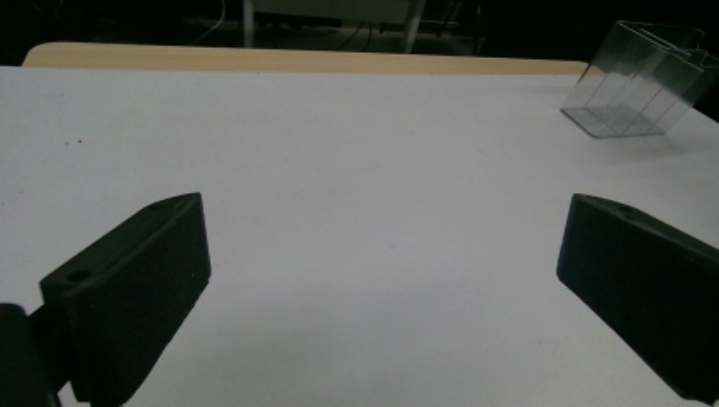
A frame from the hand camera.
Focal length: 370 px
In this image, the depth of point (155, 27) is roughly 1349 millimetres.
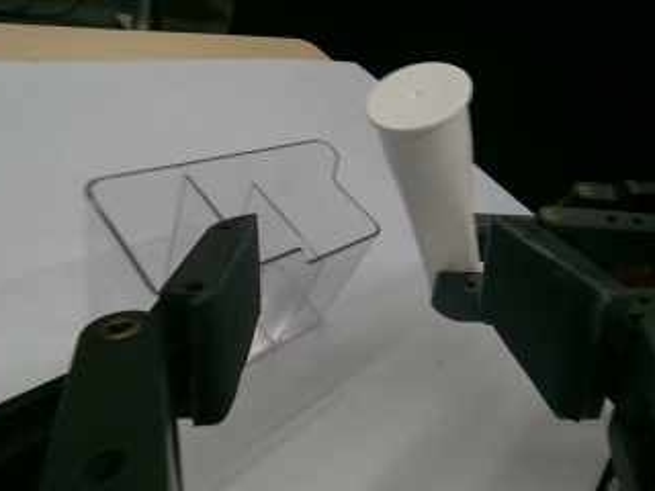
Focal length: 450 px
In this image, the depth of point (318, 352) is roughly 275 millimetres.
